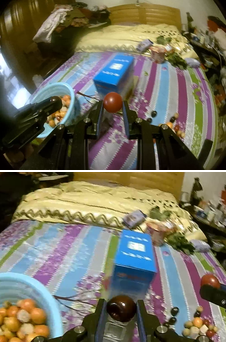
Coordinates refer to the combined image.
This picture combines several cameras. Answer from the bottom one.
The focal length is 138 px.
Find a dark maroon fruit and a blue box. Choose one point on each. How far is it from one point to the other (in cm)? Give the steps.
Dark maroon fruit: at (121, 310), depth ≈ 10.7 cm
Blue box: at (135, 264), depth ≈ 26.2 cm
Difference across the image ≈ 4.9 cm
Depth difference = 26.2 - 10.7 = 15.5 cm
Straight-line distance = sqrt(difference across the image^2 + depth difference^2) = sqrt(4.9^2 + 15.5^2) = 16.3 cm
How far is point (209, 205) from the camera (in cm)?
136.4
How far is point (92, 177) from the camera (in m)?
1.453
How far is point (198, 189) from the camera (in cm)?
122.4
